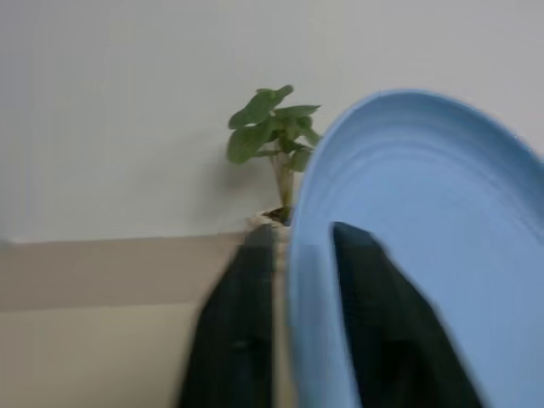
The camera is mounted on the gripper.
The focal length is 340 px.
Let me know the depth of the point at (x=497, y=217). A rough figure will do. 17 centimeters
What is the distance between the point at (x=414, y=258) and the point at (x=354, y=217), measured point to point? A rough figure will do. 3 centimeters
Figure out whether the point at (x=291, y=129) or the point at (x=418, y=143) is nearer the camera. The point at (x=418, y=143)
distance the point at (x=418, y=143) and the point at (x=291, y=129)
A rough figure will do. 37 centimeters
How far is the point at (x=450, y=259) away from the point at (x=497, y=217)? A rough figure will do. 5 centimeters
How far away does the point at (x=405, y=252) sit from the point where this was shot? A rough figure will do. 14 centimeters
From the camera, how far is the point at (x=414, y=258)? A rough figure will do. 14 centimeters
